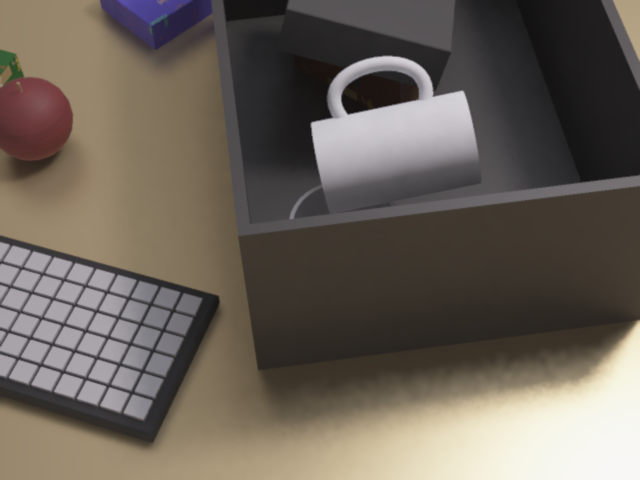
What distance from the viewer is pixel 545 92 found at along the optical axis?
1.021 meters

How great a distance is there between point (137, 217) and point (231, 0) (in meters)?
0.251

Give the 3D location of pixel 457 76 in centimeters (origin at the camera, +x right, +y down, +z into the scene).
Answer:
(12.7, -15.1, 103.6)

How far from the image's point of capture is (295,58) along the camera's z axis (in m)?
1.040

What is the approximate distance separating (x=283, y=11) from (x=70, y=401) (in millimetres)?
454

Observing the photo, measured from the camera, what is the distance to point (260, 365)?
0.853 meters

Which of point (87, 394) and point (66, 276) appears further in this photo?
point (66, 276)

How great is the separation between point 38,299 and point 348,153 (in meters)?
0.279

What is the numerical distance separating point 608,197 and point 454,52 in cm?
35.2

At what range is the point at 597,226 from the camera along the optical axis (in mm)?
767

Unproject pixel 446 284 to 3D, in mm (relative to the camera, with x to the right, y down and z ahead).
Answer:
(90, 32, 799)

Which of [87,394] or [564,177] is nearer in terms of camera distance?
[87,394]

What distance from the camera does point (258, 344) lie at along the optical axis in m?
0.829

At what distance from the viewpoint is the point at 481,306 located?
2.718 ft

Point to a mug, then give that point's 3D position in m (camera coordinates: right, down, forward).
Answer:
(394, 143), at (0.053, -0.068, 0.792)

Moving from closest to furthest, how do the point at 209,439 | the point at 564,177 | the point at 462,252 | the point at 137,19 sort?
the point at 462,252 < the point at 209,439 < the point at 564,177 < the point at 137,19

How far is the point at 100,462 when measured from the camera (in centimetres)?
81.6

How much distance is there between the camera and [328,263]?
76.0 cm
